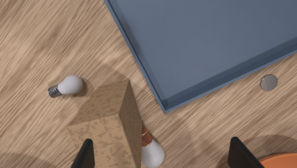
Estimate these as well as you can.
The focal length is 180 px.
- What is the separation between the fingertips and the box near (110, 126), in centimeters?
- 5.0 centimeters in a straight line.
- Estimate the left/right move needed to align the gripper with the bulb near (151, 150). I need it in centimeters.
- 0.1 centimeters to the left, roughly.
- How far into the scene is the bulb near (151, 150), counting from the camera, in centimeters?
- Close to 22.4 centimeters.
